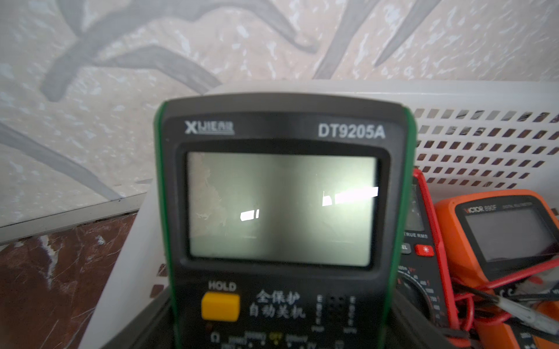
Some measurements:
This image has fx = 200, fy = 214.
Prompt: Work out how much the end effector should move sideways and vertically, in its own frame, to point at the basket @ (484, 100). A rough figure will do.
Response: Right by 15 centimeters / up by 7 centimeters.

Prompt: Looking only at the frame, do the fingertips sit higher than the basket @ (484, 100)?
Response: No.

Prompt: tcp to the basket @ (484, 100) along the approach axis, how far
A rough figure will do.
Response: 8 centimeters.

